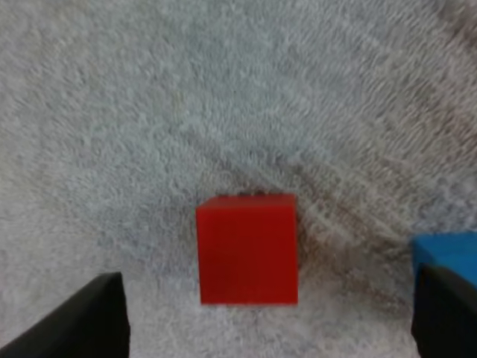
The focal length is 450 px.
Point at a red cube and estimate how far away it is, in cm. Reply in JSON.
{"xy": [247, 250], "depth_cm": 17.0}
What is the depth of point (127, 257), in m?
0.21
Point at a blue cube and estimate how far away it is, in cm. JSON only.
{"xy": [446, 257], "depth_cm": 17.7}
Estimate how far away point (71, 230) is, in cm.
21.5
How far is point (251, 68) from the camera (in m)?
0.20
